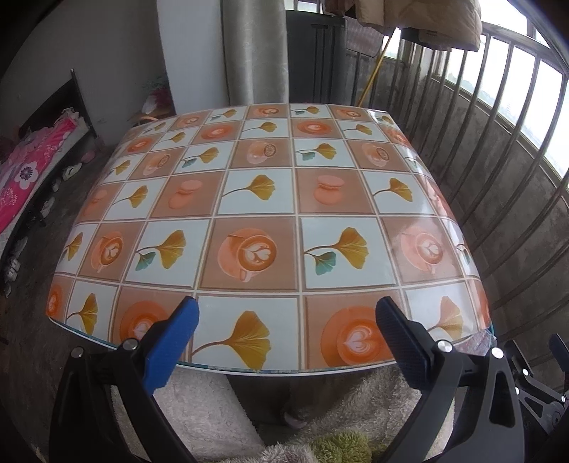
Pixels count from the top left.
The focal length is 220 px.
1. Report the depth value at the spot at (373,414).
Approx. 5.8 inches
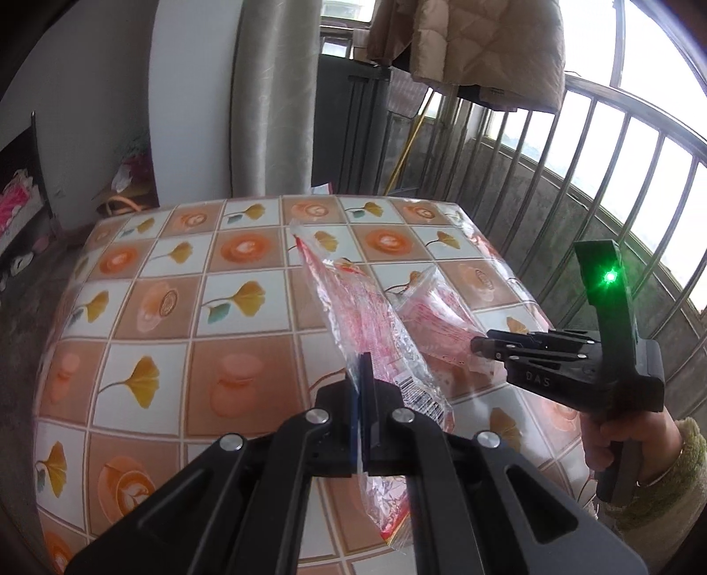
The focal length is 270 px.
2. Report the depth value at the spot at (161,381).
Approx. 6.9 inches
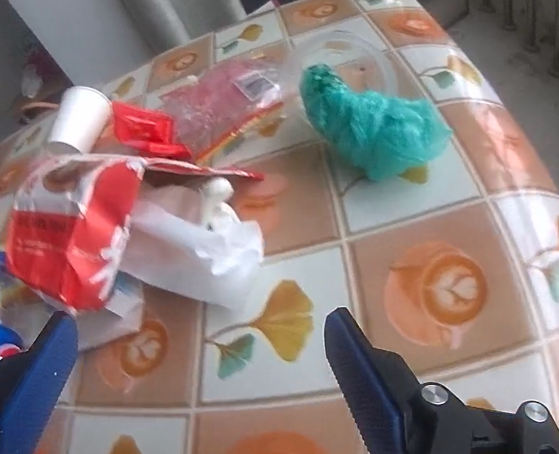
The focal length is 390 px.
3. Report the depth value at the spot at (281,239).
Approx. 10.1 inches
